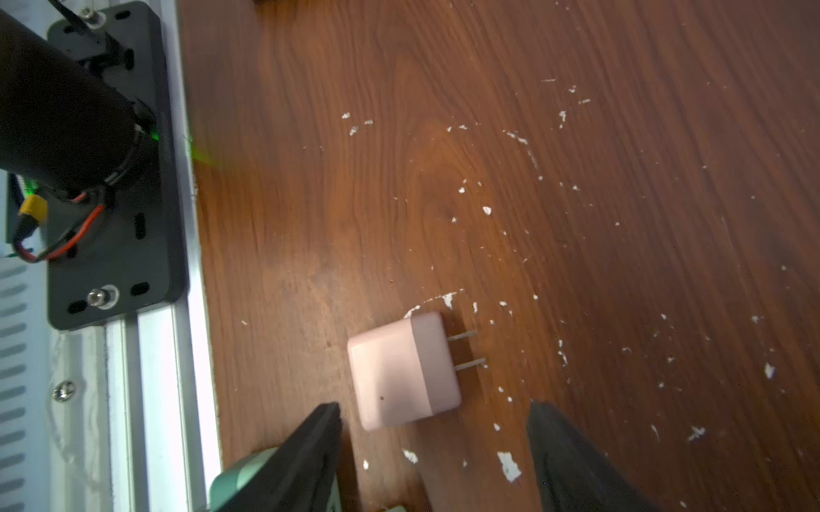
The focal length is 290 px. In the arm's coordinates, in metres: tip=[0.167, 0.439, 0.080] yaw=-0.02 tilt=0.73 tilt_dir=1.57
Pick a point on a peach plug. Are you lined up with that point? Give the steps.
Peach plug: pixel (399, 370)
Where the gripper would land if it went straight down: (431, 402)
Offset right in the image ≈ -0.014 m
Offset up in the image ≈ 0.013 m
Image right, in the arm's axes = (cos(yaw), sin(yaw)) = (cos(-0.02), sin(-0.02)) = (1.000, -0.020)
Image up, in the arm's axes = (-sin(yaw), cos(yaw)) = (0.020, 1.000)
Move = offset right × image right + offset up × image up = -0.014 × (1.000, -0.020) + 0.013 × (0.020, 1.000) = (-0.014, 0.013) m
Target = tip + move = (0.167, 0.439) + (-0.014, 0.013) = (0.153, 0.452) m
Length of the move = √((-0.014)² + 0.013²) = 0.019 m
Lined up (within 0.02 m)? 0.019 < 0.02, so yes
